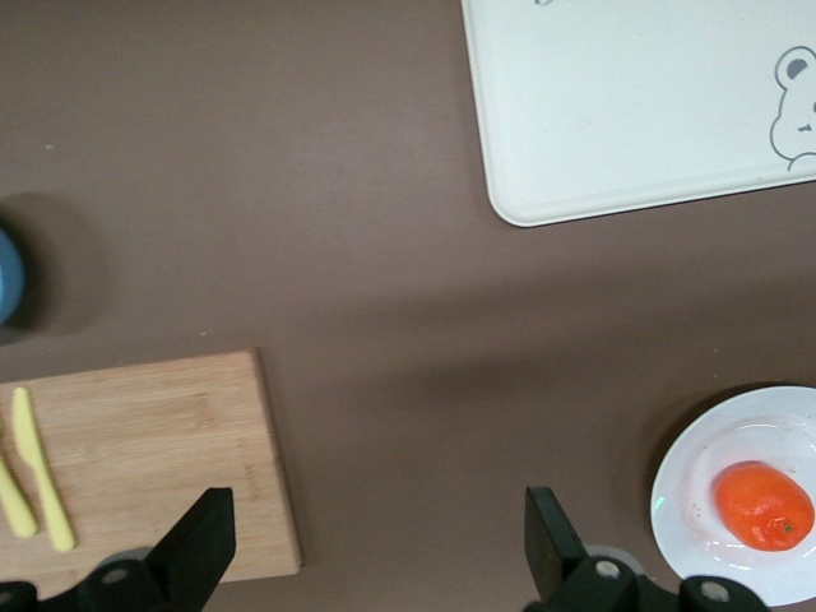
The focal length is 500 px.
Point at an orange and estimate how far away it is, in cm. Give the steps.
Pixel: (761, 504)
Opposite edges: (733, 534), (789, 478)
Size in the image = √((789 − 733)² + (534 − 478)²) = 79 px
Physical size ≈ 7.1 cm
Distance from the camera = focal length × physical size ÷ size in the image = 500 × 7.1 ÷ 79 = 44.9 cm
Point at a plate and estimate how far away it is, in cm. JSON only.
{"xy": [713, 446], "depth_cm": 47.1}
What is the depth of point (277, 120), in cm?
43.8
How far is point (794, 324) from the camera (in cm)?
45.6
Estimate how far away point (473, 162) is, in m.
0.440
